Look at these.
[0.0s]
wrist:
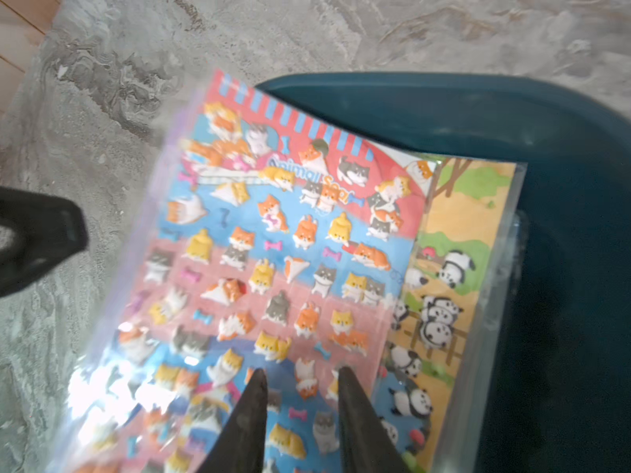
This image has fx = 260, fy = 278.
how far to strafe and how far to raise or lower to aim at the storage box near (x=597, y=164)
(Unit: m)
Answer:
right by 0.088, up by 0.069
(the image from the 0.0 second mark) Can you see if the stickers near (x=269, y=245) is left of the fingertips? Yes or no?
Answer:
yes
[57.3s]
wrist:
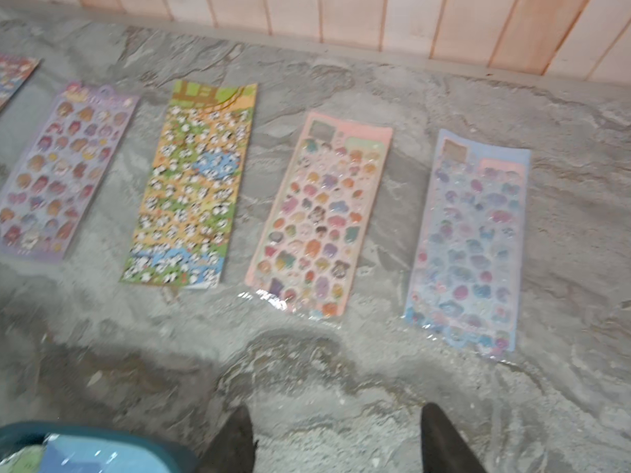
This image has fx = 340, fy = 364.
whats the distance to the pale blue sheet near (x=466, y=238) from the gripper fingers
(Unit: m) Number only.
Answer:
0.261
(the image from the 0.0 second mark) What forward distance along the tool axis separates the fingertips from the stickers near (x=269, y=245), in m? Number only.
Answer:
0.029
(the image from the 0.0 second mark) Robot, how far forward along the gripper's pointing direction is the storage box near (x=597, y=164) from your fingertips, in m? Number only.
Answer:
0.019
